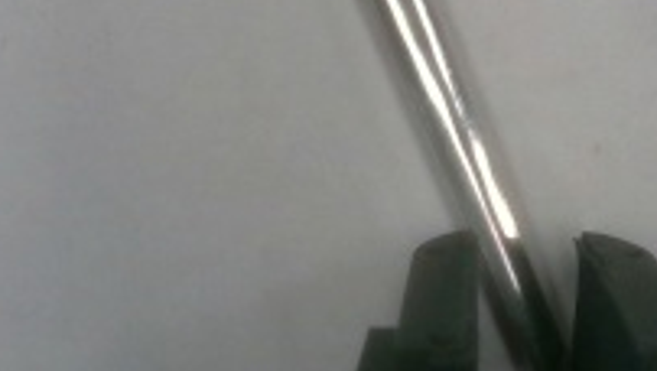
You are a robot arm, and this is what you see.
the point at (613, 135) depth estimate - 106 mm
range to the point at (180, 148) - 116 mm
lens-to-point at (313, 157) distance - 113 mm
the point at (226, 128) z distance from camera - 116 mm
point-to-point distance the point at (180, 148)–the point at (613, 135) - 68 mm
